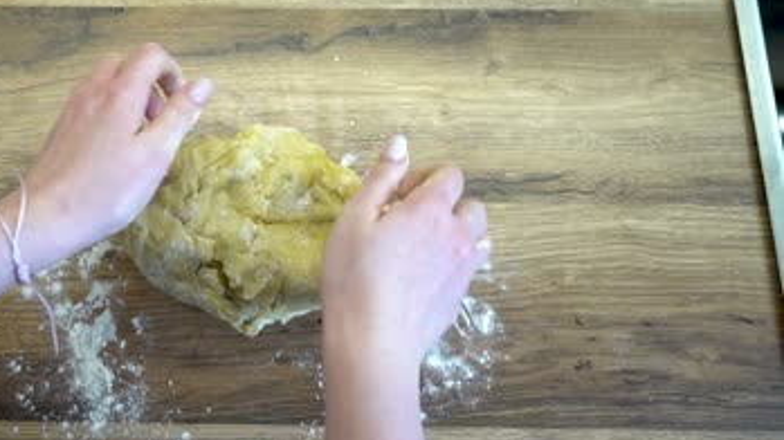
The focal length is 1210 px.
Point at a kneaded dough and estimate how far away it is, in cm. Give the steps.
Pixel: (243, 225)
Endpoints: (158, 286), (335, 162)
Size in the image = sqrt((335 - 158)^2 + (286 - 162)^2) = 216 px
Real size ≈ 15.5 cm
Depth = focal length * real size / size in the image = 1210 * 15.5 / 216 = 86.8 cm
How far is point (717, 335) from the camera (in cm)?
94.5
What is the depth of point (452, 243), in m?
0.78
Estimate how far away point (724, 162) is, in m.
0.98
